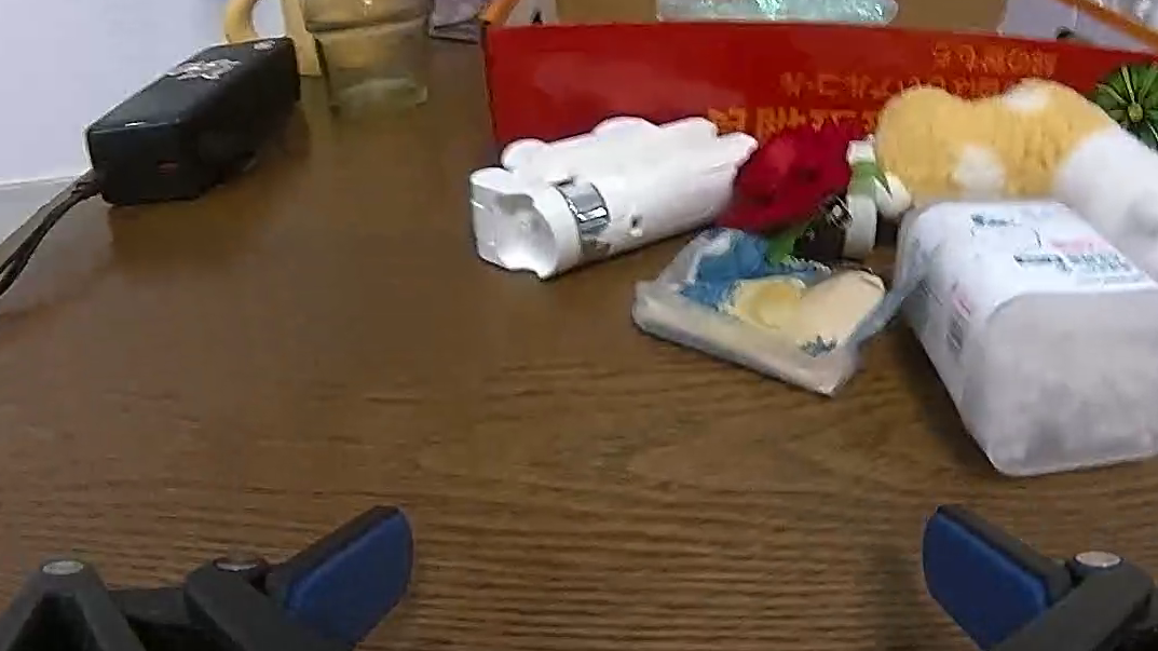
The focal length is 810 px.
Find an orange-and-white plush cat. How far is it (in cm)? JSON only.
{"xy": [1034, 157], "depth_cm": 26.2}
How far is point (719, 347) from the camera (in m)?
0.227
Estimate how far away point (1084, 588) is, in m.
0.085
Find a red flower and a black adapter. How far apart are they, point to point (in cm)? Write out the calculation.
Red flower: pixel (791, 178), depth: about 25.6 cm
Black adapter: pixel (192, 124), depth: about 31.9 cm
Offset in the image plane: about 26.3 cm
Depth offset = 31.9 - 25.6 = 6.3 cm
Total distance = sqrt(offset in the image plane^2 + depth offset^2) = sqrt(26.3^2 + 6.3^2) = 27.0 cm
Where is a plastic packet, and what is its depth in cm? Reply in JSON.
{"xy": [764, 319], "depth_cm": 22.4}
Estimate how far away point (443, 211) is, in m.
0.315
